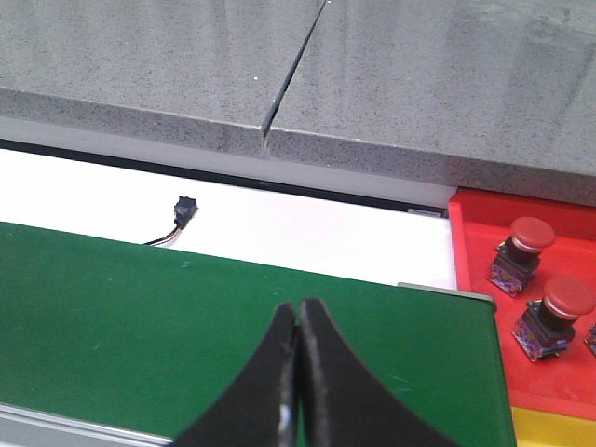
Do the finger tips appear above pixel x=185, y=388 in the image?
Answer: Yes.
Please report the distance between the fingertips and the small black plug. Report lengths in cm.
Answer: From the end effector fingertips to the small black plug it is 41.7 centimetres.
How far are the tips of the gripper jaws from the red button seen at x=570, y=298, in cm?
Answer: Measured from the fingertips, the red button seen at x=570, y=298 is 32.7 centimetres away.
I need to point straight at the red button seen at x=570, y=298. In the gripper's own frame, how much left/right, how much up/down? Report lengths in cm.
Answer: Aligning the claw with the red button seen at x=570, y=298 in gripper coordinates takes 21.1 centimetres to the right and 11.9 centimetres down.
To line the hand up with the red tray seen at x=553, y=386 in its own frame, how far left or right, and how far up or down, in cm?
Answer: The alignment correction needed for the red tray seen at x=553, y=386 in the gripper frame is 21.2 centimetres to the right and 20.1 centimetres down.
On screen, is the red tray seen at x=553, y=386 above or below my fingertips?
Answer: The red tray seen at x=553, y=386 appears below the fingertips in the picture.
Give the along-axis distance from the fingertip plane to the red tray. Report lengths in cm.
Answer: The gripper's remaining advance to be level with the red tray is 21.6 centimetres.
